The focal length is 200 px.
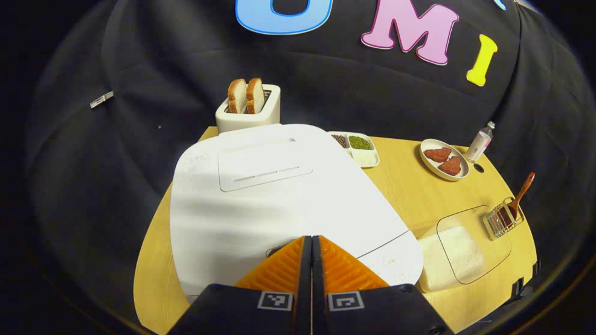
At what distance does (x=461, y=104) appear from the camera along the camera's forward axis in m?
0.52

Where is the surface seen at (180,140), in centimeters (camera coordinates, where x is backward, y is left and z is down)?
(-67.9, 48.5, -11.8)

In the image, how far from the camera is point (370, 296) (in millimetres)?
63

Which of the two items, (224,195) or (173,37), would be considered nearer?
(224,195)

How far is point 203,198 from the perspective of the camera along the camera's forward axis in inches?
7.15

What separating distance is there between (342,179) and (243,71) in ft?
1.65

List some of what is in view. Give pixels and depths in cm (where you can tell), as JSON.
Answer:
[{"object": "wooden spoon", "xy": [520, 193]}, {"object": "wooden desk", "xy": [405, 189], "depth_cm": 44.5}, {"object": "white rice cooker", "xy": [278, 201], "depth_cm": 18.4}, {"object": "plate", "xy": [444, 160], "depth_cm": 51.9}, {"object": "toaster", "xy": [249, 122], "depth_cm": 35.6}, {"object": "wire chopstick holder", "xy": [503, 219]}]

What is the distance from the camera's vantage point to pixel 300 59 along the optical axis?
0.48 m

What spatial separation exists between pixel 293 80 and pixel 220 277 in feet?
1.89

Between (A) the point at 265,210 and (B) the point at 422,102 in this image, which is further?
(B) the point at 422,102

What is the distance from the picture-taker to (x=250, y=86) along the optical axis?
36.0 centimetres

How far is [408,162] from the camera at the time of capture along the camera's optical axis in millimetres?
532

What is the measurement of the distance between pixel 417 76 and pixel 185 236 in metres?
0.71

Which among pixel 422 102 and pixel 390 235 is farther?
pixel 422 102

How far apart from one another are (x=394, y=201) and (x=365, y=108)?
36.5cm

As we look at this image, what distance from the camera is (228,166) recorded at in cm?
21.6

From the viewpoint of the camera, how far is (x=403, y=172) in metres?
0.50

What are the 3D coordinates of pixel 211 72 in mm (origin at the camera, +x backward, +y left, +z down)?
(-491, 276, -329)
